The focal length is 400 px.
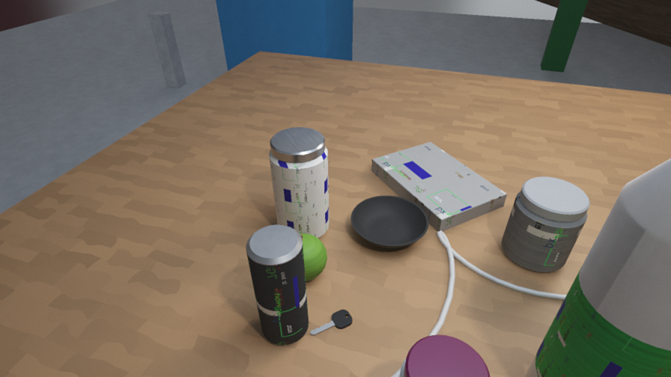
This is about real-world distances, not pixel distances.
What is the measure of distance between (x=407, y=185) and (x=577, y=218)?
0.786 feet

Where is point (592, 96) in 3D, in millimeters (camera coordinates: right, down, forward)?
(624, -222, 960)

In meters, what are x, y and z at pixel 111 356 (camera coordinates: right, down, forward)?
(-0.238, 0.179, 0.422)

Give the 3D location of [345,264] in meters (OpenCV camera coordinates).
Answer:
(0.013, 0.101, 0.526)

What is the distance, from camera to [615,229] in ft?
0.854

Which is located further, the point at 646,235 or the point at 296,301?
the point at 296,301

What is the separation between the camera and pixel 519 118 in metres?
0.869

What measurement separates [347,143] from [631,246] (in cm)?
57.7

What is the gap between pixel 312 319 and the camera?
0.458 meters

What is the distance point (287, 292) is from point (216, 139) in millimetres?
507

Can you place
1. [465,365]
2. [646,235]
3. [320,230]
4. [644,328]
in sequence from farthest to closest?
[320,230], [465,365], [644,328], [646,235]

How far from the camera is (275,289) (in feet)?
1.220

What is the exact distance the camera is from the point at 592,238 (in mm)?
562

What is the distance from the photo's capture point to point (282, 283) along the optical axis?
36.9 cm

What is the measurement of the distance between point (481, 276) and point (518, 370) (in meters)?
0.124

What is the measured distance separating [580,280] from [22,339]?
1.836 ft

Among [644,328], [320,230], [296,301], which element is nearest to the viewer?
[644,328]

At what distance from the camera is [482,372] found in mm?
297

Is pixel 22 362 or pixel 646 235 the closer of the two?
pixel 646 235

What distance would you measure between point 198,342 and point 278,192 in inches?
7.82

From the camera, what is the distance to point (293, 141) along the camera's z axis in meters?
0.495

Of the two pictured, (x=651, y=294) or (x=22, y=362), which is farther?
(x=22, y=362)

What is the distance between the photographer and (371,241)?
0.525 m
